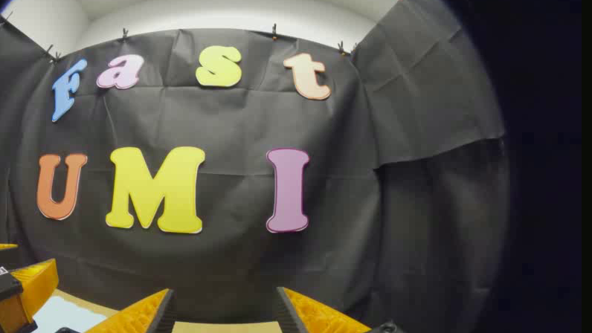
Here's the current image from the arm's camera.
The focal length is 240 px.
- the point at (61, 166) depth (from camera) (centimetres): 56.9
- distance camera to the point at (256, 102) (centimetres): 89.0
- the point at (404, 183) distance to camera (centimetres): 96.1
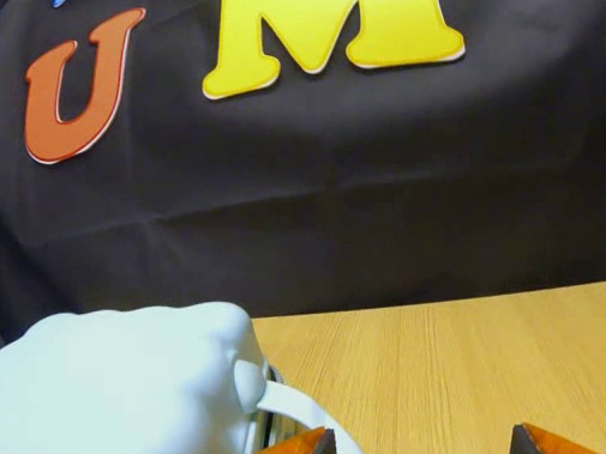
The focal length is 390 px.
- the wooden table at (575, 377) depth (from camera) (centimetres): 24.3
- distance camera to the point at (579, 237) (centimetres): 41.1
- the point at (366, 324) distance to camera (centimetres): 44.9
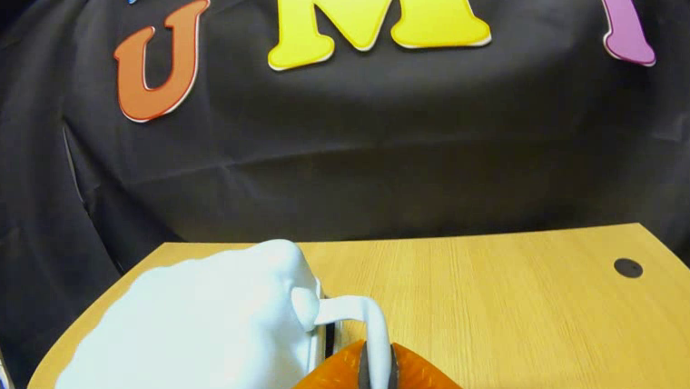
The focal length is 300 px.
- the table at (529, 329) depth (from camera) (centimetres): 23.9
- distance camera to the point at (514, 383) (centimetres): 18.0
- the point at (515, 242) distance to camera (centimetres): 40.3
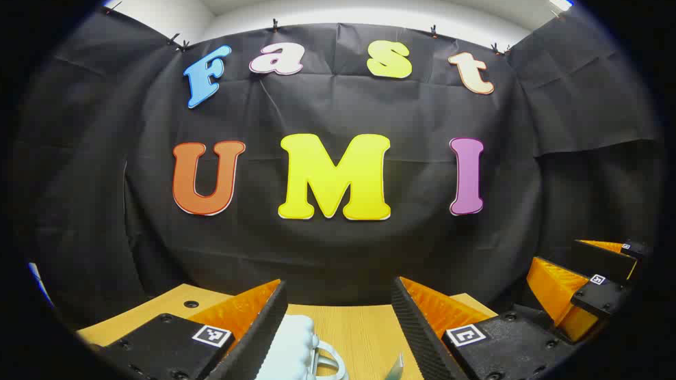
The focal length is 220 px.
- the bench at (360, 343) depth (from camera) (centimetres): 42.5
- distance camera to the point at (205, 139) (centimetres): 66.9
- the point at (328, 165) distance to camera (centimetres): 66.0
